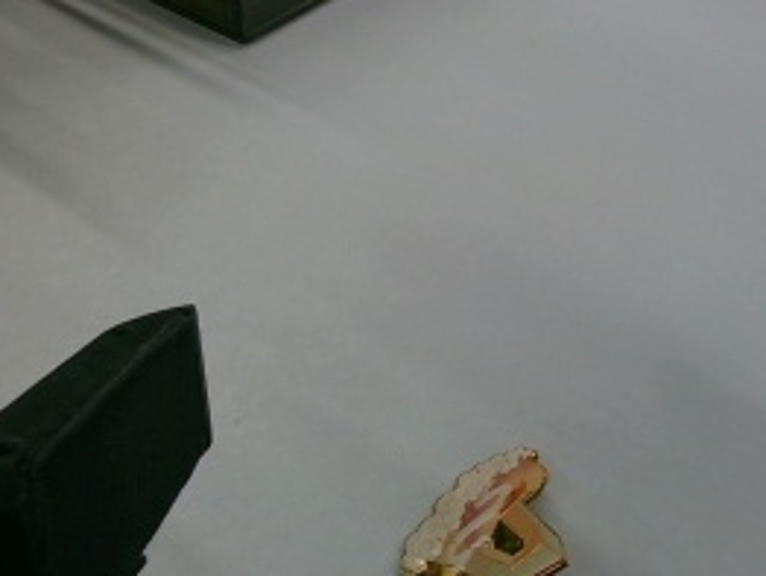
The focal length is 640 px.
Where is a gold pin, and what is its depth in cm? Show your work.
Position in the image: (489, 521)
Endpoints: (404, 575), (534, 510)
Apparent span = sqrt((534 - 404)^2 + (575 - 510)^2) = 145 px
Actual span ≈ 3.0 cm
Distance from the camera = focal length * actual span / apparent span = 640 * 3.0 / 145 = 13.2 cm
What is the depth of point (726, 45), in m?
0.29
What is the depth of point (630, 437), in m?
0.16
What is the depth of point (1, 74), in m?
0.23
